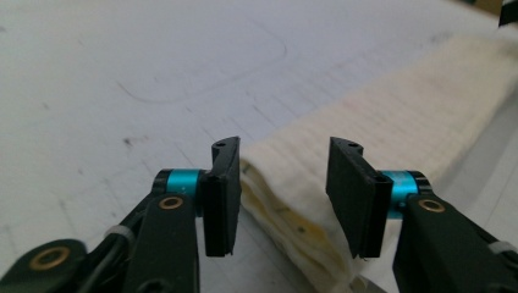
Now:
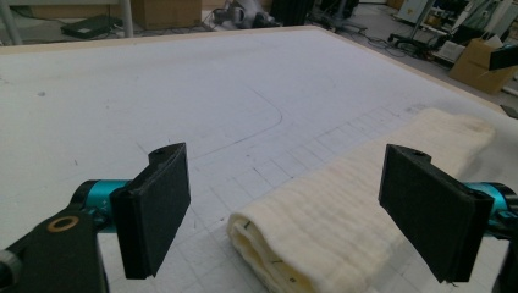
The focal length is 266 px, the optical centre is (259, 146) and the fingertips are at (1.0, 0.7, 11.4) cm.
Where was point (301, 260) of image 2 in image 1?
[312, 207]
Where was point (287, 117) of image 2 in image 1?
[293, 50]
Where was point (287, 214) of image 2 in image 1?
[294, 155]
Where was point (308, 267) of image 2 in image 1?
[322, 216]
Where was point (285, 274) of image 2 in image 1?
[292, 223]
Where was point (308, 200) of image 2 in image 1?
[319, 139]
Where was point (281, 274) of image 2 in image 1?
[288, 223]
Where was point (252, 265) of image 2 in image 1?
[253, 214]
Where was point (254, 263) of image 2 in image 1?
[256, 211]
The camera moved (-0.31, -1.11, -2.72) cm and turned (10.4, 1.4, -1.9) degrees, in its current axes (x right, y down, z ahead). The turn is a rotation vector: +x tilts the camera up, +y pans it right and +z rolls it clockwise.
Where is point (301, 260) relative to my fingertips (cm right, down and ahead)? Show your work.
In image 1: (312, 207)
Lens distortion: small
Corrected for the turn = (312, 207) rotated by (-10.4, -1.4, 1.9) degrees = (305, 262)
Parallax in x = 305 - 301 = 4 px, too small to triangulate
Estimated depth ≈ 12.6 cm
Right of the camera = (x - centre x) × depth / focal length = (301 - 259) × 12.6 / 266 = 2.0 cm
Down from the camera = (y - centre y) × depth / focal length = (260 - 146) × 12.6 / 266 = 5.4 cm
From the fingertips = (right, down, depth) - fingertips = (2.0, 5.4, 12.6) - (1.0, 0.7, 11.4) = (1.0, 4.7, 1.2) cm
Between the fingers? no
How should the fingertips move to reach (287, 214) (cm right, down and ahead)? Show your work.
In image 1: (294, 155)
Lens distortion: small
Corrected for the turn = (294, 155) rotated by (-10.4, -1.4, 1.9) degrees = (287, 205)
Parallax in y = 205 - 214 = -9 px, too small to triangulate
Estimated depth ≈ 14.9 cm
Right of the camera = (x - centre x) × depth / focal length = (287 - 259) × 14.9 / 266 = 1.6 cm
Down from the camera = (y - centre y) × depth / focal length = (214 - 146) × 14.9 / 266 = 3.8 cm
From the fingertips = (right, down, depth) - fingertips = (1.6, 3.8, 14.9) - (1.0, 0.7, 11.4) = (0.6, 3.1, 3.5) cm
Between the fingers? no
